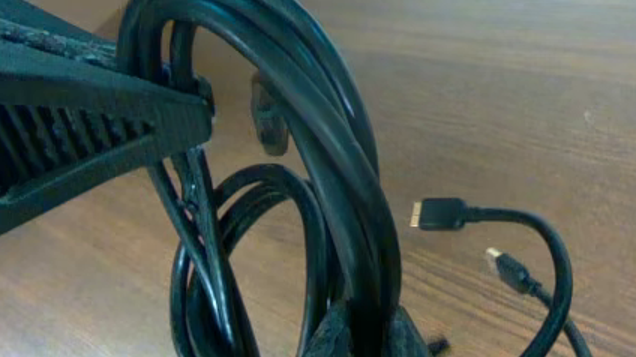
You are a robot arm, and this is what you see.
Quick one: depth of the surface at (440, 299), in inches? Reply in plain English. The estimated depth of the surface at (440, 299) from the camera is 15.7 inches.
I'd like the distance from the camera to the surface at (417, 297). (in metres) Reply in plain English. The camera sees the surface at (417, 297) at a depth of 0.406 metres.
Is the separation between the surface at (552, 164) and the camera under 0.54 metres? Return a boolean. True
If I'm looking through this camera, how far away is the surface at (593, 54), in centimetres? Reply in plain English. The surface at (593, 54) has a depth from the camera of 47.4 centimetres.
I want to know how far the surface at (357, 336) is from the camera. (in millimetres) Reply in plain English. Measured from the camera, the surface at (357, 336) is 91 millimetres away.
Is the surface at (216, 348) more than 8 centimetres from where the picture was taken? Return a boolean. True
